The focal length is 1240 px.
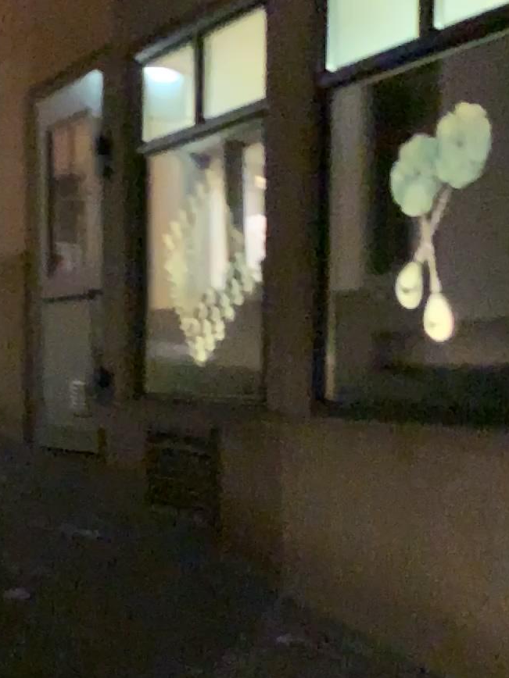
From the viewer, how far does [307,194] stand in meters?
4.49

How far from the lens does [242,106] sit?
15.9 ft

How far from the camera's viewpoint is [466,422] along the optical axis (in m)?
3.65

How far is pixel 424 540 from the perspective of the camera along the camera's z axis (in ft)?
12.3

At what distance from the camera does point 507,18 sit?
11.9ft

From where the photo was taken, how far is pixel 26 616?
3988 millimetres

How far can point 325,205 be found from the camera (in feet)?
14.8

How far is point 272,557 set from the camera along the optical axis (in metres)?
4.55

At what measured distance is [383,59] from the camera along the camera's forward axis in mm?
4114
